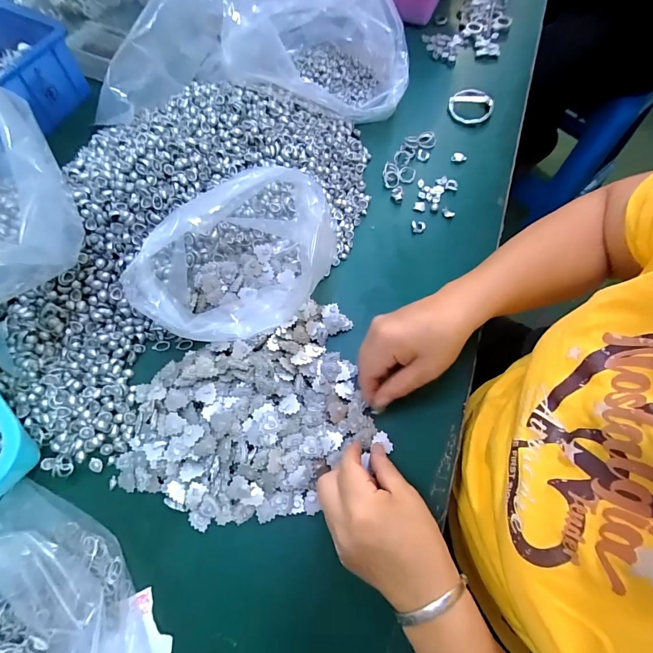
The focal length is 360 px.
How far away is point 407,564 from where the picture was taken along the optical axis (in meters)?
0.242

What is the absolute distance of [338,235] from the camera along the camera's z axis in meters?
0.425

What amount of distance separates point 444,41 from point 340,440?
1.933 ft

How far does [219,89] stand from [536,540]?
52.8cm

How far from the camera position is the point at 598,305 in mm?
254

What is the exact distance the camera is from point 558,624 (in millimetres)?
192

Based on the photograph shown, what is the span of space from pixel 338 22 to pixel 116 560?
0.670 meters

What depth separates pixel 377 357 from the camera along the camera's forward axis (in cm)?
30.7

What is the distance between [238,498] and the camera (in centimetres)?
30.4

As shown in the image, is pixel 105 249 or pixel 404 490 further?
pixel 105 249

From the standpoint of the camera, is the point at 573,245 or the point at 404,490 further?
the point at 573,245

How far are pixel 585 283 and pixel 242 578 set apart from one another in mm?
396

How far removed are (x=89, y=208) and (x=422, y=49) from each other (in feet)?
1.685

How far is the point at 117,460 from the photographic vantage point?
33.2cm

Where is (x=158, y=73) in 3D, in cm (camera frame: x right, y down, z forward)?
(-20.6, -31.0, 44.6)

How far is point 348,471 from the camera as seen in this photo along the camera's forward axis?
0.932 ft

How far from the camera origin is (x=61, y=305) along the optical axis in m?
0.360

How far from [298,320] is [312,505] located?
6.79 inches

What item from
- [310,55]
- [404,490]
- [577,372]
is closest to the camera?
[577,372]

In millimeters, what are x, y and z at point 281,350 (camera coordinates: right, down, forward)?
(-44, 24, 354)

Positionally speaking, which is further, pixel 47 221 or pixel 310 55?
pixel 310 55

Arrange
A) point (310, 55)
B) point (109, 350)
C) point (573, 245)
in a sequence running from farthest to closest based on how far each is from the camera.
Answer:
1. point (310, 55)
2. point (109, 350)
3. point (573, 245)

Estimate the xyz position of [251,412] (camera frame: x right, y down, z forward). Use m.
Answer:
(-0.067, 0.077, 0.325)
